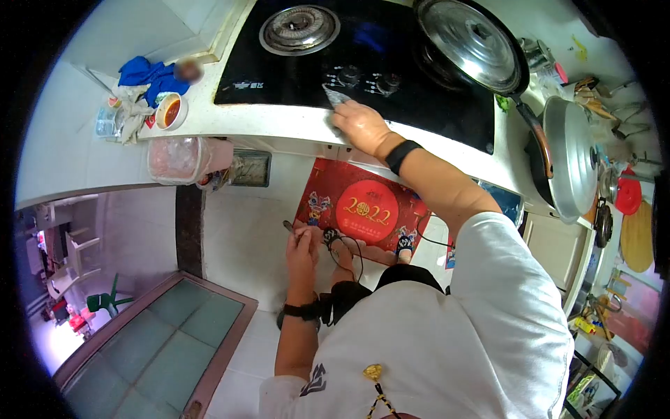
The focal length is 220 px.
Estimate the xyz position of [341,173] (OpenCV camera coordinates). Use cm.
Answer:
(0.0, -29.1, 120.3)

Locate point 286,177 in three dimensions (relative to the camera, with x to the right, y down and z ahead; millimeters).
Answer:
(-311, -262, 1152)

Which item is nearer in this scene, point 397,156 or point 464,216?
point 464,216

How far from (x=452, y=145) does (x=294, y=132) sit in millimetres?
380

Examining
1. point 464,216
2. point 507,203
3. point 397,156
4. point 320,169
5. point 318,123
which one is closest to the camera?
point 464,216

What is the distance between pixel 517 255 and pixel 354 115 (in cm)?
34.9

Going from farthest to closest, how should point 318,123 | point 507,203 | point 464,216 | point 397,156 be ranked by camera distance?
point 507,203
point 318,123
point 397,156
point 464,216

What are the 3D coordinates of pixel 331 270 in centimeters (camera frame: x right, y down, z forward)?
(-6.2, 26.7, 125.0)

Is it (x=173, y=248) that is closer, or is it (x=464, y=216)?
(x=464, y=216)

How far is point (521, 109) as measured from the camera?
0.292m

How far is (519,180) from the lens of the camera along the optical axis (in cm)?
49.3

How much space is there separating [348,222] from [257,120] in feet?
2.932

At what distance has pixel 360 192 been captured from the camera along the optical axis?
1239 millimetres

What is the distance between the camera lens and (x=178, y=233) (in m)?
1.237

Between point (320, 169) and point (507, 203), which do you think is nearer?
point (507, 203)

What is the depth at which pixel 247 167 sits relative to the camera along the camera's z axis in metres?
1.149

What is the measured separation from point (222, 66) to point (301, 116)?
0.953 feet

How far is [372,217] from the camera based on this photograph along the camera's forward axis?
4.196 feet

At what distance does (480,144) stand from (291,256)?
57.0 centimetres

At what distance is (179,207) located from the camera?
120.0 cm

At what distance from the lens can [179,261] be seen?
1.266m

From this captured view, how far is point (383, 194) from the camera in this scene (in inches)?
48.96

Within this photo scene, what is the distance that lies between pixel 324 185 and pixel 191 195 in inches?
36.53
